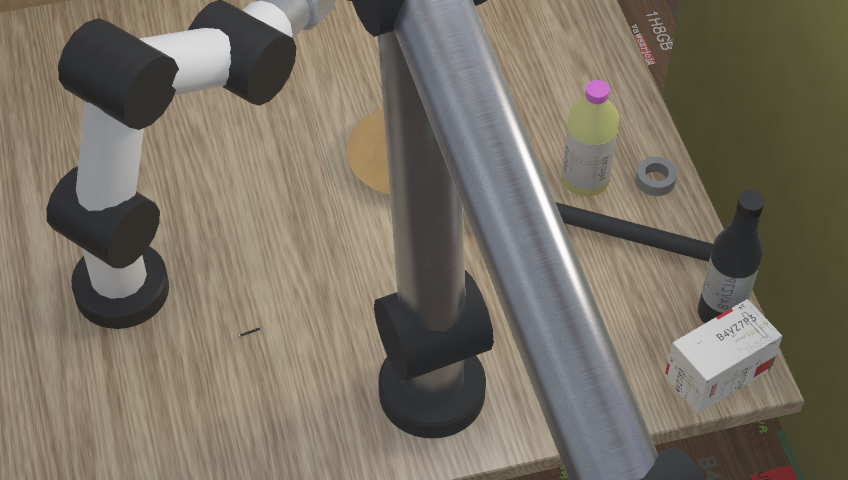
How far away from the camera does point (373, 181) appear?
2152 mm

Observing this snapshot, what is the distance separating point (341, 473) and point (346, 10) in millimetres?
776

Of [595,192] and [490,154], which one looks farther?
[595,192]

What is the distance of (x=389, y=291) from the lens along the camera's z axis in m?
2.061

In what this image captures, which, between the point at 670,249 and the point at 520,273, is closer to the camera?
the point at 520,273

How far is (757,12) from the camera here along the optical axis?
2.434 meters

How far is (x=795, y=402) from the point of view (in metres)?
1.967

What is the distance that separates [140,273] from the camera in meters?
2.003

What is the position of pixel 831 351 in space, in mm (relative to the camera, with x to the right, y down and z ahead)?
(619, 169, 2415)

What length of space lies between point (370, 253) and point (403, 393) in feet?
0.798

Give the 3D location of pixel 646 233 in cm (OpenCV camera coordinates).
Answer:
(29.2, -0.9, 209.0)

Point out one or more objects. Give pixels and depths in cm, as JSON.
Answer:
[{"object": "box", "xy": [722, 355], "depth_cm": 191.4}, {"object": "bottle", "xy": [733, 260], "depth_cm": 191.4}]

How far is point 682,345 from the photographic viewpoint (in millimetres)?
1922

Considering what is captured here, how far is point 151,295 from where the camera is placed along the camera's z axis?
2013 millimetres

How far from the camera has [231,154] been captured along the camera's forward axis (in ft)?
7.213

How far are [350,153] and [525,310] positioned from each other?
88.3 cm

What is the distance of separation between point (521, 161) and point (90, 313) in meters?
0.828

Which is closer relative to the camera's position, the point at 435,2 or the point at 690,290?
the point at 435,2
